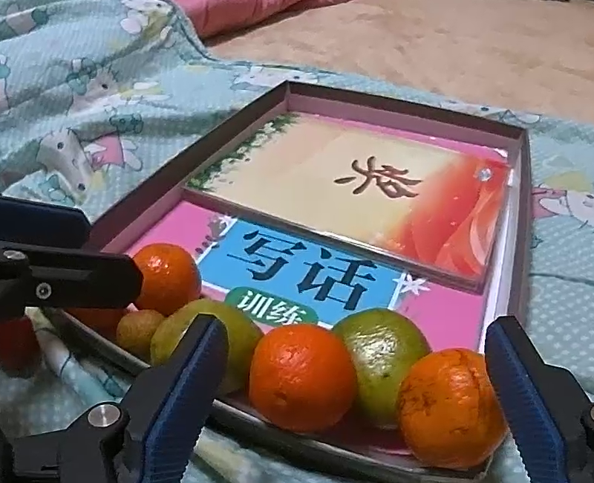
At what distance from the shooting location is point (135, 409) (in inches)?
3.38

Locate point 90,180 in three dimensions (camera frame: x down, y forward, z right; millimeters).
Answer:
(-44, 332, -163)

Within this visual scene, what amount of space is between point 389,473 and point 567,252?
0.648 feet

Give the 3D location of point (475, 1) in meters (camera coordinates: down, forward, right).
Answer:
(-0.622, 1.008, 0.451)

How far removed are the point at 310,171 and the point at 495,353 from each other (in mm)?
236

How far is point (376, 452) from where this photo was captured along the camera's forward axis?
0.170 metres

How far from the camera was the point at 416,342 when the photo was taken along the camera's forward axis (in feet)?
0.566

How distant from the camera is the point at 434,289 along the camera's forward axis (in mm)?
244

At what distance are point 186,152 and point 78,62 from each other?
0.790ft

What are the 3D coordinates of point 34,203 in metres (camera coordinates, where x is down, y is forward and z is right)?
(-0.014, 0.179, -0.117)

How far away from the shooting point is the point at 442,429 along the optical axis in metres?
0.127

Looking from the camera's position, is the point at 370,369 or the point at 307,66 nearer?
the point at 370,369

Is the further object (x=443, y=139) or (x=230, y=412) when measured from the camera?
(x=443, y=139)

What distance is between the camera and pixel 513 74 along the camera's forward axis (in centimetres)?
54.9

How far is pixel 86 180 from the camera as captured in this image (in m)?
0.334

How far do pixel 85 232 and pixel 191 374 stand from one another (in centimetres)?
12.6

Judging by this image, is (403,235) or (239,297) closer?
(239,297)

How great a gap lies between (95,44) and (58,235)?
373mm

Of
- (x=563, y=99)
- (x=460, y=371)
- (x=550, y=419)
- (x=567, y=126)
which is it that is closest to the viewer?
(x=550, y=419)

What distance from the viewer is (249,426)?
0.160m

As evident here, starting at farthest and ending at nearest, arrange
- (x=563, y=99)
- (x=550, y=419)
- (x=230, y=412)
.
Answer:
(x=563, y=99) → (x=230, y=412) → (x=550, y=419)

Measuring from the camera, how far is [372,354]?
171 mm

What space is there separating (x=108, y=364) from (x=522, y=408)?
7.12 inches
